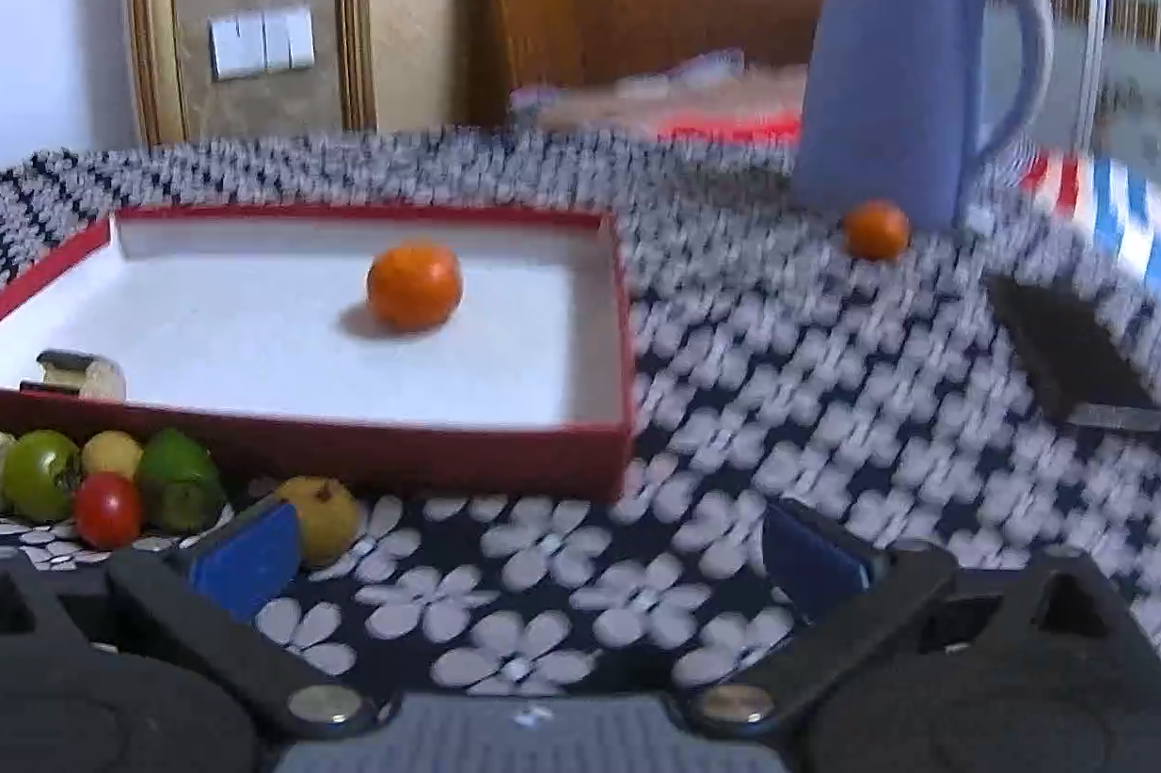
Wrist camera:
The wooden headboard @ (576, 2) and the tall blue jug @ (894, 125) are 1040 mm apart.
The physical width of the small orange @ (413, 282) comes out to 44 mm.
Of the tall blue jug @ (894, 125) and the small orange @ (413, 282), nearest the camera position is the small orange.
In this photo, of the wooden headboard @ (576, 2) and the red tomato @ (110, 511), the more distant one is the wooden headboard.
